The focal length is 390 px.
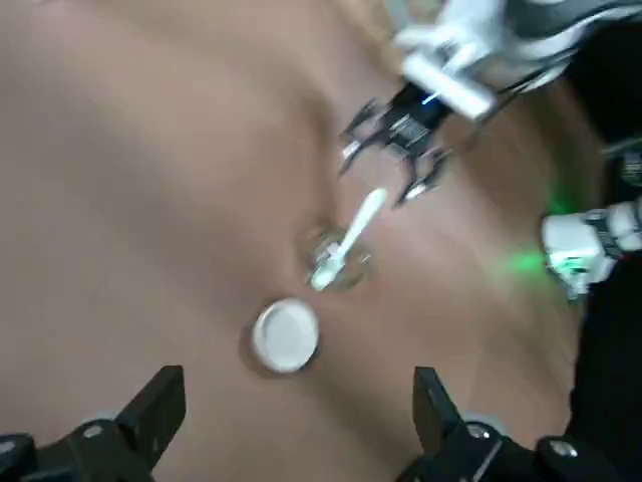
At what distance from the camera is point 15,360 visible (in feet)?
1.16

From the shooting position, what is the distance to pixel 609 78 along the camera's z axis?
1236 millimetres

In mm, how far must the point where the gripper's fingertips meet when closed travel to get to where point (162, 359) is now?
320

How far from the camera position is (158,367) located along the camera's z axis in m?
0.42

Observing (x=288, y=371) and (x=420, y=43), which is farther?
(x=288, y=371)

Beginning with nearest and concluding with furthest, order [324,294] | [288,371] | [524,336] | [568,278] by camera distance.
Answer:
[288,371] < [324,294] < [524,336] < [568,278]

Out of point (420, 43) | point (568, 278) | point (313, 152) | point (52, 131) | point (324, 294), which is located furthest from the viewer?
point (568, 278)

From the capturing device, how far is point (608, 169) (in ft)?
4.38

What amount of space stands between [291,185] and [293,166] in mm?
31

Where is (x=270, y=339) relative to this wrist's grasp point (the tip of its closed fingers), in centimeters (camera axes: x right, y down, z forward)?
(-5.7, 6.6, 33.0)

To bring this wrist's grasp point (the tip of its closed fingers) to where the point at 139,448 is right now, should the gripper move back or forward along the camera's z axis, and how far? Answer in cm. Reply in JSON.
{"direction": "back", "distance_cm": 4.8}

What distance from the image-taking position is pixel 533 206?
969 mm

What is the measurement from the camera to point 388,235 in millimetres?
656

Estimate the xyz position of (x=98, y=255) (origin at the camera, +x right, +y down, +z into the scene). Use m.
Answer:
(-0.236, 0.009, 0.408)

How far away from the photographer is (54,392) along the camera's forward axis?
363 millimetres

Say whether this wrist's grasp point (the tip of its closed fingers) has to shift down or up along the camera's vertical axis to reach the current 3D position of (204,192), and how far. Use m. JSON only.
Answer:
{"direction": "up", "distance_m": 0.119}

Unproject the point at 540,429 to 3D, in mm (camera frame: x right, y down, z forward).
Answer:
(438, 368, 777)

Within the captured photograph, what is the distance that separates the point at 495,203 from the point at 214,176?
0.64 metres

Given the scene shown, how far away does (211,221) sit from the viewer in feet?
1.59

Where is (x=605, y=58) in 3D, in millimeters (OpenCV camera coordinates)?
(882, -586, 1205)

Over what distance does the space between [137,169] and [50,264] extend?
13.8 centimetres

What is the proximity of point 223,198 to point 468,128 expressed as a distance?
62.9 centimetres

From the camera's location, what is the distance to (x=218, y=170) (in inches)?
19.95

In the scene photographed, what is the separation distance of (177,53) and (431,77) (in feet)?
1.08

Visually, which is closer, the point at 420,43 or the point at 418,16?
the point at 420,43

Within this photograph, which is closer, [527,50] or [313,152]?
[527,50]

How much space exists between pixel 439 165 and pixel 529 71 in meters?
0.16
